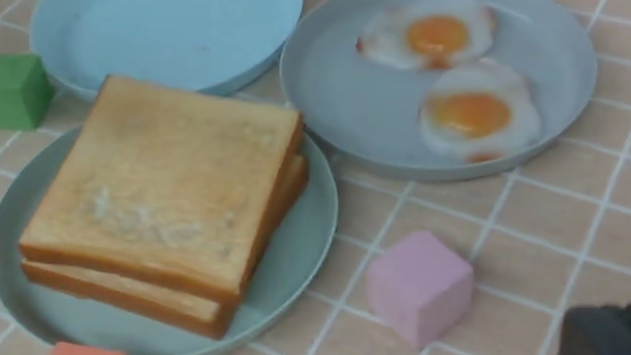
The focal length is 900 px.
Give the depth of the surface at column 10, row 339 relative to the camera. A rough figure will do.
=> Roughly 45 cm from the viewpoint.
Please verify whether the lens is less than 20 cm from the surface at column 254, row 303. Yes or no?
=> No
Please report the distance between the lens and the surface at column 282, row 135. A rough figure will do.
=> Depth: 47 cm.
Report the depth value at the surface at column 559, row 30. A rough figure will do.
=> The camera is 57 cm from the surface at column 559, row 30.
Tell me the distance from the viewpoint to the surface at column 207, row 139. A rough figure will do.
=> About 47 cm from the camera.
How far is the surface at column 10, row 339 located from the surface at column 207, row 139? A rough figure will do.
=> It's about 14 cm.
